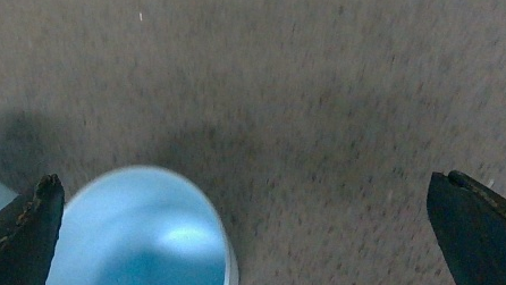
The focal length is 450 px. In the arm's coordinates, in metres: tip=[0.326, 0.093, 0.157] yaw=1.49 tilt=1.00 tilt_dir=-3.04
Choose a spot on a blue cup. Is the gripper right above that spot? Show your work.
Blue cup: pixel (143, 275)
Spot straight below the gripper: (287, 253)
Gap right in the image ≈ -0.075 m
Gap up in the image ≈ -0.011 m
Image right, in the arm's axes = (cos(yaw), sin(yaw)) = (cos(1.49), sin(1.49)) = (0.081, 0.997)
Image up, in the arm's axes = (-sin(yaw), cos(yaw)) = (-0.997, 0.081)
Move = gap right × image right + gap up × image up = -0.075 × (0.081, 0.997) + (-0.011) × (-0.997, 0.081) = (0.005, -0.076) m
Goal = tip + move = (0.326, 0.093) + (0.005, -0.076) = (0.331, 0.017) m
Length of the move = √(0.005² + (-0.076)²) = 0.076 m
Lined up (within 0.02 m)? 0.076 ≥ 0.02, so no
